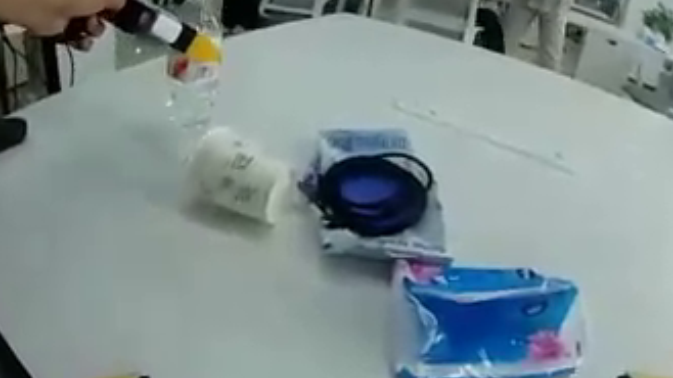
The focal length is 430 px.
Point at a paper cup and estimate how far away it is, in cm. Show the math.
Location: (244, 182)
Edge pixels: (227, 207), (250, 144)
Span in pixels = √((250 - 227)² + (207 - 144)²) = 67 px
Physical span ≈ 5.7 cm
Distance = focal length · physical span / span in pixels = 430 · 5.7 / 67 = 36.6 cm
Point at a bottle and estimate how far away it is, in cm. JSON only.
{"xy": [195, 70], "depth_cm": 40.9}
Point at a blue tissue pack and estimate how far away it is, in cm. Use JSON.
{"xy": [471, 325], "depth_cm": 26.8}
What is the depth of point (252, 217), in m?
0.371
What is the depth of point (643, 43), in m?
2.670
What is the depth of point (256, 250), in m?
0.337
